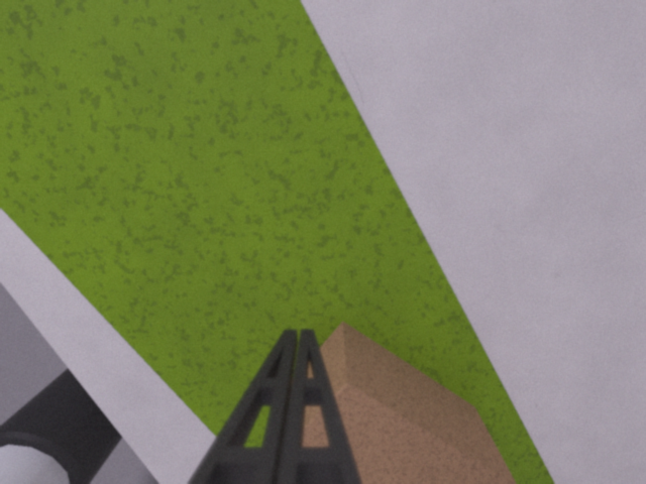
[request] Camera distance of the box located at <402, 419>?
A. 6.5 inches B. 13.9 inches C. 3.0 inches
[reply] A
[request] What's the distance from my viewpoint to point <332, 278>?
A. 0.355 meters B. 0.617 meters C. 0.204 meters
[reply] C
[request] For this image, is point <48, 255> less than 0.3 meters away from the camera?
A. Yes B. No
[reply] A
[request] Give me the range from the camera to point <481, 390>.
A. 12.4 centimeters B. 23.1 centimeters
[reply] B
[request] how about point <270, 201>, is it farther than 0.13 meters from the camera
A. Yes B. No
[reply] A
